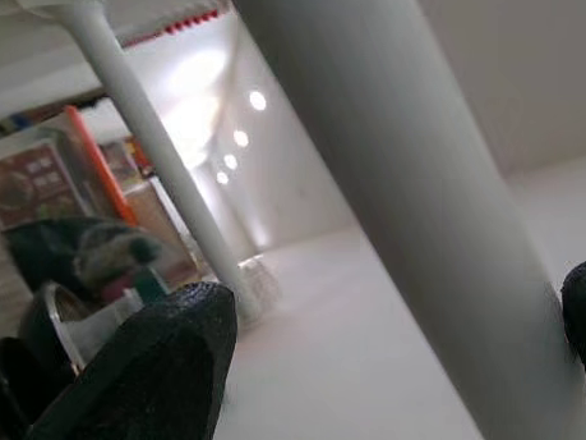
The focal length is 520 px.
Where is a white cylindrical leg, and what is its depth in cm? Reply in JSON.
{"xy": [324, 0], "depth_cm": 6.7}
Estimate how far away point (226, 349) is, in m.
0.099
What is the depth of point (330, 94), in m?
0.071
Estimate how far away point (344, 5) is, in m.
0.068
